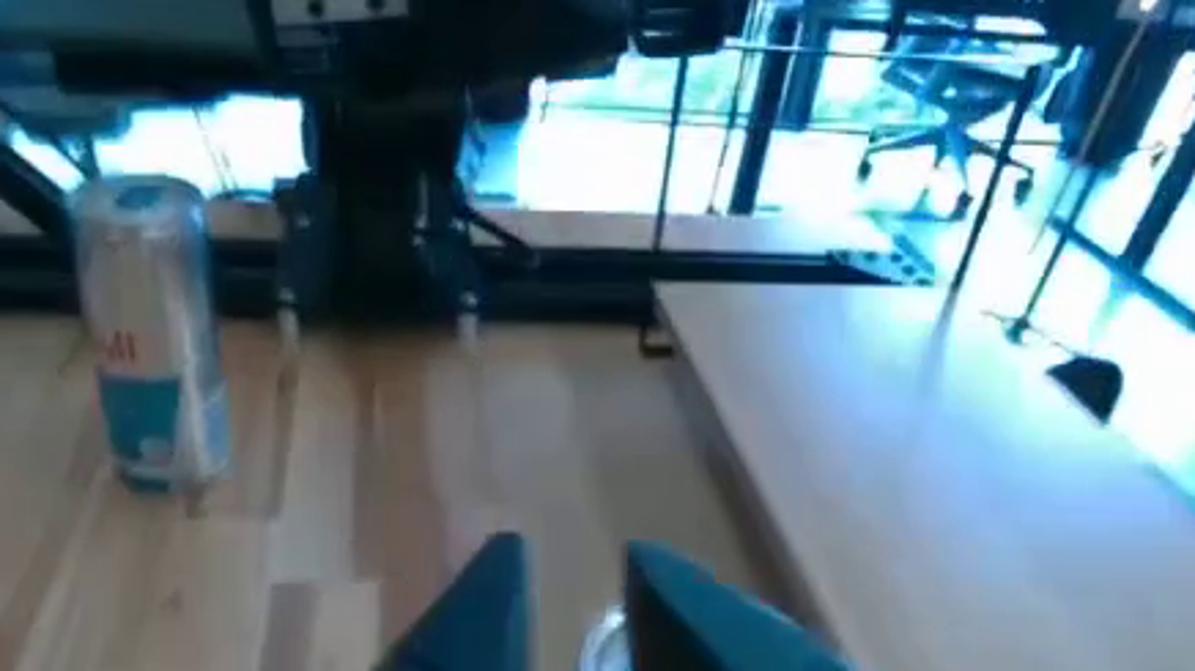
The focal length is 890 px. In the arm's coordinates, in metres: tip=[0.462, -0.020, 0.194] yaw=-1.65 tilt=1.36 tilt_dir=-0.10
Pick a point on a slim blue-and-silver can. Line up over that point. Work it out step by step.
Slim blue-and-silver can: at (132, 212)
Where the gripper would land: below the picture
Gap right in the picture ≈ -0.153 m
Gap up in the picture ≈ 0.250 m
Picture right, in the arm's axes = (cos(yaw), sin(yaw)) = (cos(-1.65), sin(-1.65)) = (-0.079, -0.997)
Picture up, in the arm's axes = (-sin(yaw), cos(yaw)) = (0.997, -0.079)
Move = gap right × picture right + gap up × picture up = -0.153 × (-0.079, -0.997) + 0.250 × (0.997, -0.079) = (0.261, 0.133) m
New position = tip + move = (0.462, -0.020) + (0.261, 0.133) = (0.723, 0.113) m
Length of the move = √(0.261² + 0.133²) = 0.293 m
Lined up before moving (within 0.02 m)? 0.293 ≥ 0.02, so no
